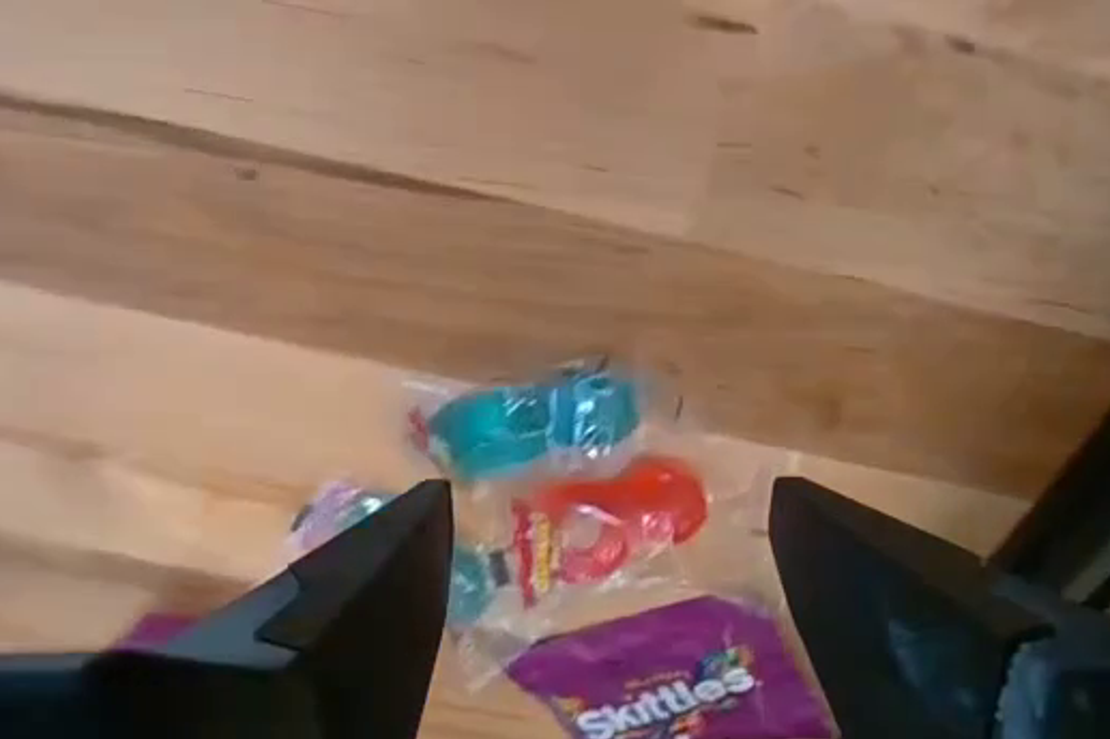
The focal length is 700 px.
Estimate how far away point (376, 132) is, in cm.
12.2
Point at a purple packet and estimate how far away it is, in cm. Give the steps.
Position in the image: (651, 686)
Endpoints: (540, 700), (793, 662)
Size in the image = √((793 - 540)² + (700 - 662)²) = 256 px
Physical size ≈ 7.8 cm
Depth = focal length · physical size / size in the image = 700 · 7.8 / 256 = 21.3 cm
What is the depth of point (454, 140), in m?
0.122
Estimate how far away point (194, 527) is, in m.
0.186
